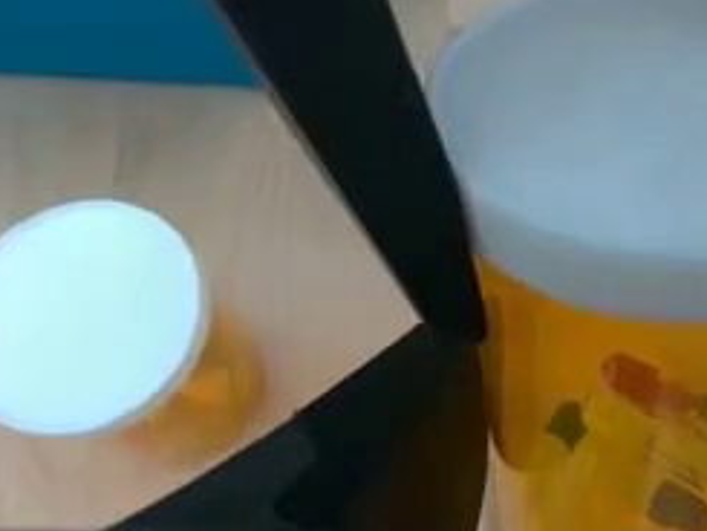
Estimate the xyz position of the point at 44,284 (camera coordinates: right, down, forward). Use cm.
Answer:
(-5.5, 0.3, 19.3)

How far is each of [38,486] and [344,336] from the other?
0.255 feet

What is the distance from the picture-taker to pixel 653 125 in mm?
71

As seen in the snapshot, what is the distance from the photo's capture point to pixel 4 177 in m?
0.279

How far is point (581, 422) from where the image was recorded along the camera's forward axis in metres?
0.079

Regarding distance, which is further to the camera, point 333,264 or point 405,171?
point 333,264

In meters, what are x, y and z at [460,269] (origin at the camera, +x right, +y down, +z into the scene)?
(0.009, 0.000, 0.074)

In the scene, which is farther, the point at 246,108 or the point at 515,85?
the point at 246,108

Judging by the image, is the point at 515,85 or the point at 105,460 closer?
the point at 515,85

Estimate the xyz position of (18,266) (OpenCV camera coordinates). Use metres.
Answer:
(-0.060, 0.000, 0.195)

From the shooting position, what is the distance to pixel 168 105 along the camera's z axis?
28.0cm

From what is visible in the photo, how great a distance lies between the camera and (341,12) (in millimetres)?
65

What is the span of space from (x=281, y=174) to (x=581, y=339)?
0.662 ft

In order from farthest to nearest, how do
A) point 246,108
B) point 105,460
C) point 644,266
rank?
point 246,108 → point 105,460 → point 644,266

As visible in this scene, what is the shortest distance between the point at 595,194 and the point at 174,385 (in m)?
0.131

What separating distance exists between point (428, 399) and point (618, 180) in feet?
0.084

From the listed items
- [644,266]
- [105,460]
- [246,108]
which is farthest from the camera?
[246,108]

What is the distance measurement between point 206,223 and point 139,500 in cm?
7.1

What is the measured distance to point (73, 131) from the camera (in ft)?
0.922

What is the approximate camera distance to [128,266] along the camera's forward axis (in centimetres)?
19.2

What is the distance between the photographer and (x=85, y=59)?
270 millimetres

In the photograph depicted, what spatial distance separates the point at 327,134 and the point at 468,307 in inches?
0.76

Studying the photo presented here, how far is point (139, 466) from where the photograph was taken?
246 millimetres
